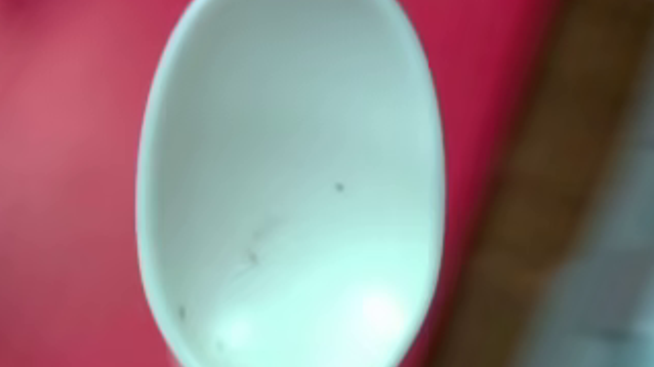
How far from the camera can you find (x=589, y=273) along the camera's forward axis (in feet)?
0.981

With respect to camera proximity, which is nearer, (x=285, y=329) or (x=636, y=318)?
(x=285, y=329)

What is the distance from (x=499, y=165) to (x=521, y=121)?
2.6 cm

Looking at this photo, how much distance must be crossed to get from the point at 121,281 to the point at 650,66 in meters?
0.289

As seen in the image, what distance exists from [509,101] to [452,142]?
0.037 metres

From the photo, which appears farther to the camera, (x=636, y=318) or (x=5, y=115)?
(x=5, y=115)

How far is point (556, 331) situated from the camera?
11.99 inches

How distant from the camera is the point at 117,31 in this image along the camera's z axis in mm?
358

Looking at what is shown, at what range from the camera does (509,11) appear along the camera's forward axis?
0.357 meters

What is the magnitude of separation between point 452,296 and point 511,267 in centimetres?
3.2

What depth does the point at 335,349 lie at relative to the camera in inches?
3.92

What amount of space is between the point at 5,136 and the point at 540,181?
0.910ft

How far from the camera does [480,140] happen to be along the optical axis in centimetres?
33.9

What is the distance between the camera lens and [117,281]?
1.067 feet

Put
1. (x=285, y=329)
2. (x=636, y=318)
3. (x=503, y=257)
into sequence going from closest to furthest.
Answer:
(x=285, y=329) < (x=636, y=318) < (x=503, y=257)

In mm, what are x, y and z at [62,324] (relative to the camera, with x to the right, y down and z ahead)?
(-132, 70, 320)

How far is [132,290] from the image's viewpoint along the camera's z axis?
32.4 centimetres

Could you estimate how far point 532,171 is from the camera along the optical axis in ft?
1.113

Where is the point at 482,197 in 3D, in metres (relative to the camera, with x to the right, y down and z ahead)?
(0.077, 0.008, 0.337)

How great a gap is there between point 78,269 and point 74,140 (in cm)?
6.8

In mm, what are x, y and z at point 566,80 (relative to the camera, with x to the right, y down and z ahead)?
(122, -52, 350)

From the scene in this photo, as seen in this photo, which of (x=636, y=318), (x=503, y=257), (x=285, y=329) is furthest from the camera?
(x=503, y=257)
